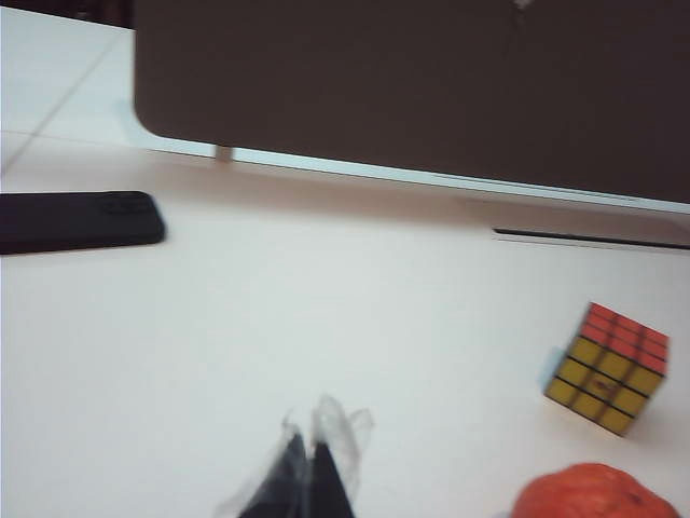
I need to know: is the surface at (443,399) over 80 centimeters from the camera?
no

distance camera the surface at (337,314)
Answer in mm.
380 millimeters

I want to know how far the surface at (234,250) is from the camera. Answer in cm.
42.6 centimeters

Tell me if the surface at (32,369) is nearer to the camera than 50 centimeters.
yes

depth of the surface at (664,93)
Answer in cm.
67.5 centimeters

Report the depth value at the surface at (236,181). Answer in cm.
54.9 centimeters

